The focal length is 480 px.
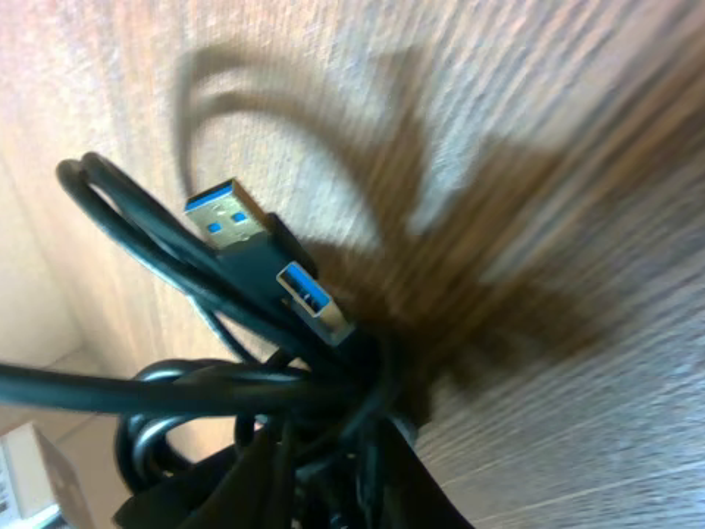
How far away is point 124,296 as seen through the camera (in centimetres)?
38.1

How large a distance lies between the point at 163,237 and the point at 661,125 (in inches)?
3.74

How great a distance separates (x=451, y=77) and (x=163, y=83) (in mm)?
115

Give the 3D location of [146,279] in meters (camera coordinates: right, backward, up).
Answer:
(-0.133, -0.301, -0.010)

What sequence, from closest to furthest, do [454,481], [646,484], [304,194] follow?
[646,484], [304,194], [454,481]

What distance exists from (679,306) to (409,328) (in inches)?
2.63

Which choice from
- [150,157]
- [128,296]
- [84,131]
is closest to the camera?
[150,157]

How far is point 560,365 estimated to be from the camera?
0.103m

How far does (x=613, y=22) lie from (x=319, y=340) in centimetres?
8.5

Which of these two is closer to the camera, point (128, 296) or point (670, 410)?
point (670, 410)

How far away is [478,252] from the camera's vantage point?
0.103 m

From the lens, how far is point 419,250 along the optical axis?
115mm

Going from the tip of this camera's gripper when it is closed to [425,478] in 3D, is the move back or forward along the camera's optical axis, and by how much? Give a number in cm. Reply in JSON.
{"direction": "back", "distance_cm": 2.7}

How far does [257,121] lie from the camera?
0.135 metres

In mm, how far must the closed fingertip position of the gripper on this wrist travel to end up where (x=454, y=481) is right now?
82

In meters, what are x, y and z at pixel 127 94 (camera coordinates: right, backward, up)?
(-0.090, -0.186, 0.068)

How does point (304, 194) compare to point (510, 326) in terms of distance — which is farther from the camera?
point (304, 194)

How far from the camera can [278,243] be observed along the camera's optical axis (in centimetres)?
10.6

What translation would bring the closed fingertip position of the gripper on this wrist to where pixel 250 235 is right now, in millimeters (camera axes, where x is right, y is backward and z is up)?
(-19, -10, 41)

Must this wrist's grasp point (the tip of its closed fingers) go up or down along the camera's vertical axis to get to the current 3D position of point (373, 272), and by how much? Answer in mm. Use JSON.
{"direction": "up", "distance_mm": 32}

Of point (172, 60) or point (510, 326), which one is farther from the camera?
point (172, 60)

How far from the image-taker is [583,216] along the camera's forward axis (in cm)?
8.3

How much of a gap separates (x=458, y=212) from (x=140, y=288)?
283 mm

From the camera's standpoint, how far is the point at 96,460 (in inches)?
26.12

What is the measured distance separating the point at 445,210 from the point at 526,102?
0.098 feet

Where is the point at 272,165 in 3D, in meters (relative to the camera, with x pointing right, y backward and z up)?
(-0.024, -0.140, 0.029)

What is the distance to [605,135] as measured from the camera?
74 mm
